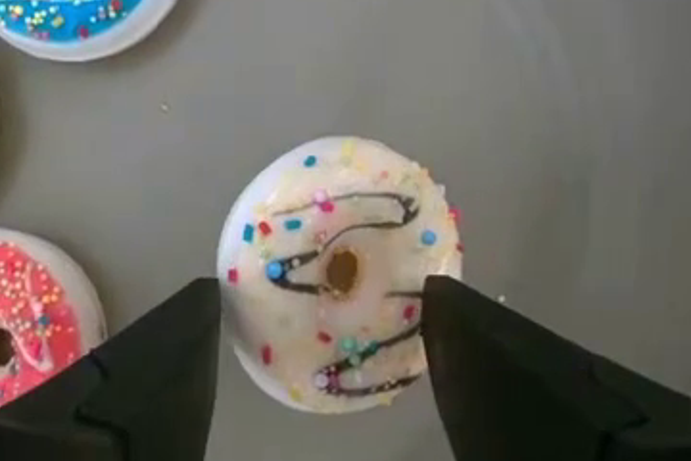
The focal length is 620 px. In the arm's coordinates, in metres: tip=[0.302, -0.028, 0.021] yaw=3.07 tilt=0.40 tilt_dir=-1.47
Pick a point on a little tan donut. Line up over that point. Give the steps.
Little tan donut: pixel (338, 231)
Going straight down, the gripper lands at: (326, 309)
Offset right in the image ≈ 0.002 m
Offset up in the image ≈ 0.014 m
Image right, in the arm's axes = (cos(yaw), sin(yaw)) = (cos(3.07), sin(3.07)) = (-0.997, 0.072)
Image up, in the arm's axes = (-sin(yaw), cos(yaw)) = (-0.072, -0.997)
Move = offset right × image right + offset up × image up = 0.002 × (-0.997, 0.072) + 0.014 × (-0.072, -0.997) = (-0.003, -0.014) m
Goal = tip + move = (0.302, -0.028) + (-0.003, -0.014) = (0.299, -0.042) m
Length of the move = √((-0.003)² + (-0.014)²) = 0.014 m
Lined up to begin with (within 0.02 m)? 0.014 < 0.02, so yes
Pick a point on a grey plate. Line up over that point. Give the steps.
Grey plate: pixel (450, 2)
Going straight down, the gripper lands at: (326, 309)
Offset right in the image ≈ 0.026 m
Offset up in the image ≈ 0.061 m
Image right, in the arm's axes = (cos(yaw), sin(yaw)) = (cos(3.07), sin(3.07)) = (-0.997, 0.072)
Image up, in the arm's axes = (-sin(yaw), cos(yaw)) = (-0.072, -0.997)
Move = offset right × image right + offset up × image up = 0.026 × (-0.997, 0.072) + 0.061 × (-0.072, -0.997) = (-0.030, -0.059) m
Goal = tip + move = (0.302, -0.028) + (-0.030, -0.059) = (0.272, -0.087) m
Length of the move = √((-0.030)² + (-0.059)²) = 0.066 m
Lined up to begin with (within 0.02 m)? 0.066 ≥ 0.02, so no
